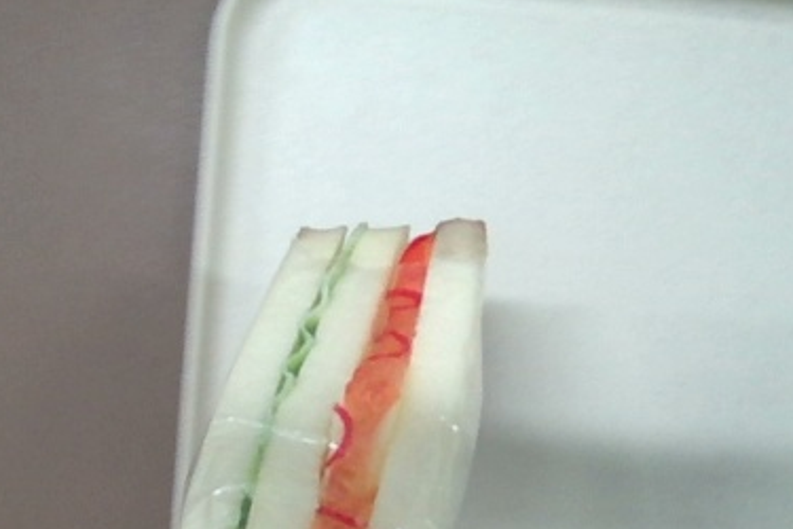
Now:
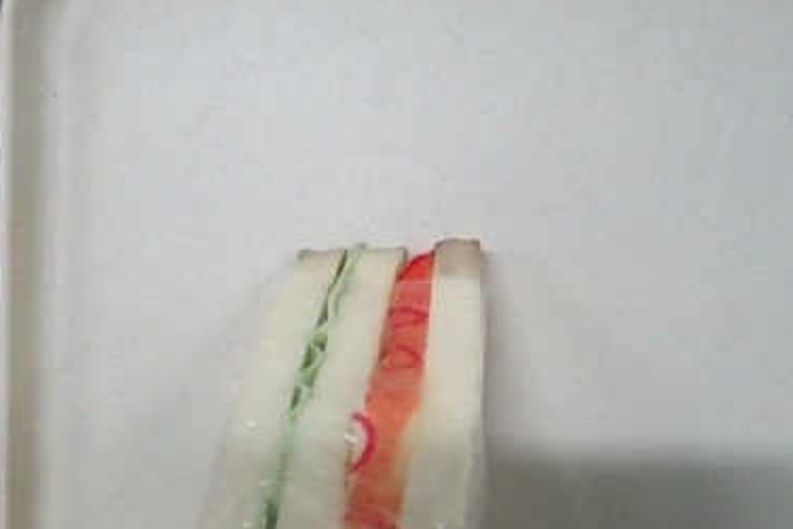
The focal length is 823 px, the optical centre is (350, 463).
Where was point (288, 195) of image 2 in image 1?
[421, 178]
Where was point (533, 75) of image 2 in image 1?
[614, 96]
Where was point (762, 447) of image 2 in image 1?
[765, 385]
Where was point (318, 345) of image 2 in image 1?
moved
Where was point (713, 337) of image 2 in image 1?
[735, 301]
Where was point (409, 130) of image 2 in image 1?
[517, 133]
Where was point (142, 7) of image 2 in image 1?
[318, 28]
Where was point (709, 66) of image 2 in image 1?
[746, 97]
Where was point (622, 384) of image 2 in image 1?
[664, 333]
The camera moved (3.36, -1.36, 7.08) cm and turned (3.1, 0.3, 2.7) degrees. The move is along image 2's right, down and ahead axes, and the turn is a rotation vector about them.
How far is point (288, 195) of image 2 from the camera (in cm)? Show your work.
In image 1: (421, 178)
Lens distortion: small
With the camera's turn undone = (421, 178) rotated by (-3.1, -0.3, -2.7) degrees = (403, 224)
Disparity in x = 403 − 288 = 115 px
Pixels from centre = 403 − 350 = 53 px
Depth = (focal length × move right − pixels from centre × move ahead) / disparity = (823 × 3.36 − 53 × 7.08) / 115 = (2765.28 − 375.24) / 115 = 2390.04 / 115 = 20.8 cm
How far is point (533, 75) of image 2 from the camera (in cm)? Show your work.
In image 1: (614, 96)
Lens distortion: small
With the camera's turn undone = (614, 96) rotated by (-3.1, -0.3, -2.7) degrees = (587, 137)
Disparity in y = 137 − 75 = 62 px
Pixels from centre = 137 − 463 = -326 px
Depth = (focal length × move down − pixels from centre × move ahead) / disparity = (823 × (-1.36) − (-326) × 7.08) / 62 = (-1119.28 − (-2308.08)) / 62 = 1188.8 / 62 = 19.2 cm
